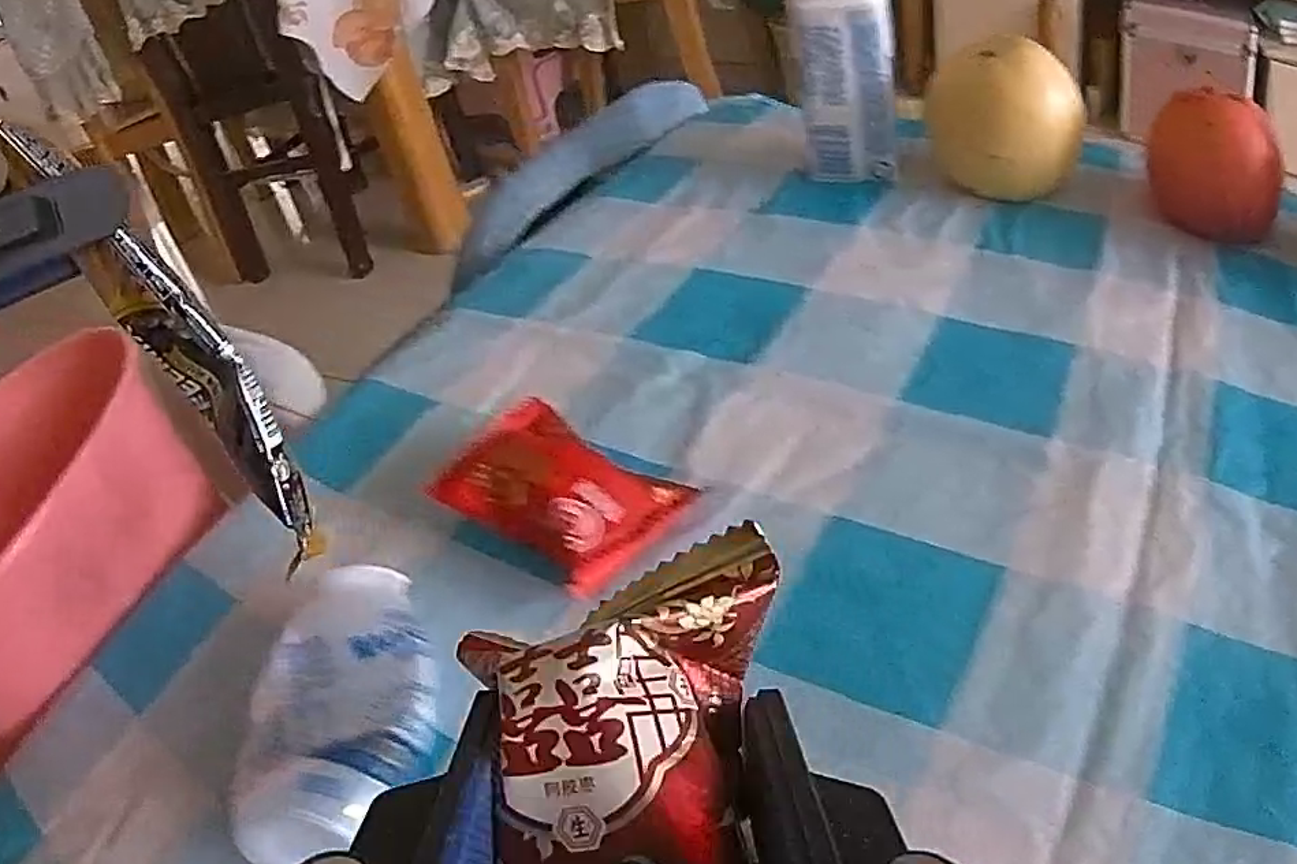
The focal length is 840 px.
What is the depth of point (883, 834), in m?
0.09
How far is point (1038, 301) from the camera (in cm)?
30.5
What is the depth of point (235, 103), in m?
1.30
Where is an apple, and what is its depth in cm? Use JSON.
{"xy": [1215, 163], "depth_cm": 28.6}
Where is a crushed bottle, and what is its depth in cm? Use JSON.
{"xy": [340, 710], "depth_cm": 21.1}
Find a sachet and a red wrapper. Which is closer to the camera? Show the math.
Sachet: pixel (197, 368), depth ~ 19.4 cm
Red wrapper: pixel (559, 498), depth ~ 24.3 cm
Comparison: 19.4 < 24.3
Closer: sachet
